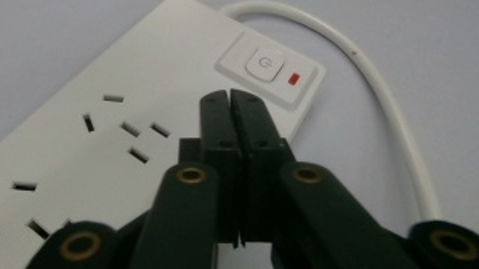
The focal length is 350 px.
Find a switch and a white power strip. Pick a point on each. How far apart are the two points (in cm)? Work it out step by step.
Switch: at (266, 61), depth ≈ 15.1 cm
White power strip: at (76, 167), depth ≈ 11.9 cm
Offset across the image ≈ 8.2 cm
Depth offset = 15.1 - 11.9 = 3.2 cm
Total distance = √(offset across the image² + depth offset²) = √(8.2² + 3.2²) = 8.8 cm
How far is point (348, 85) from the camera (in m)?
0.181
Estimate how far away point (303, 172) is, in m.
0.074
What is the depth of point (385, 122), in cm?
17.0
